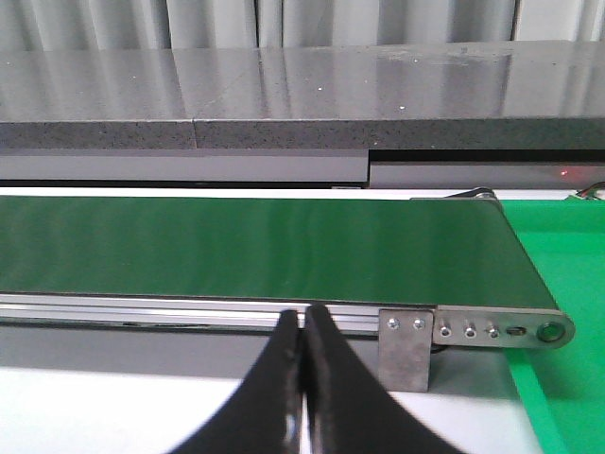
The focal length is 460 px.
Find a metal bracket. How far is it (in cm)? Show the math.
Location: (404, 328)
Endpoints: (379, 350), (430, 350)
Size in the image = 430 − 379 = 51 px
Actual size ≈ 3.2 cm
Depth = focal length × actual size ÷ size in the image = 460 × 3.2 ÷ 51 = 28.9 cm
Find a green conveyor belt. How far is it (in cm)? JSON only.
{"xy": [561, 234], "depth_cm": 48.4}
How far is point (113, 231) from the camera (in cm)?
39.0
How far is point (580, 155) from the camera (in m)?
0.577
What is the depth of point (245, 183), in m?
0.633
